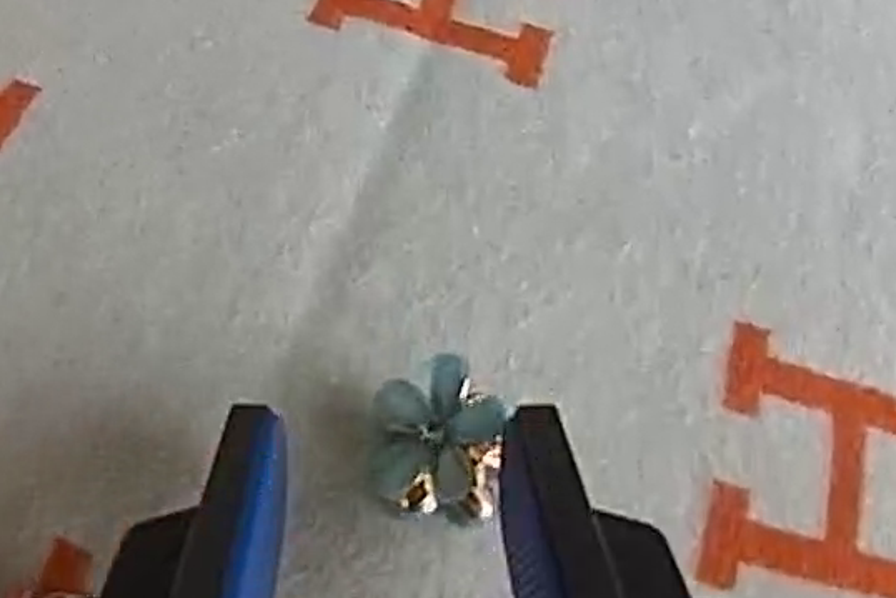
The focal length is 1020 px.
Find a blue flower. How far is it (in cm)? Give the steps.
Location: (428, 438)
Edge pixels: (423, 514), (447, 354)
Size in pixels = sqrt((447 - 423)^2 + (514 - 354)^2) = 162 px
True size: about 2.3 cm
Depth = focal length * true size / size in pixels = 1020 * 2.3 / 162 = 14.5 cm
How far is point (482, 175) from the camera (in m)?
0.17
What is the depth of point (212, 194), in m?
0.17
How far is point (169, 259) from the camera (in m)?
0.16
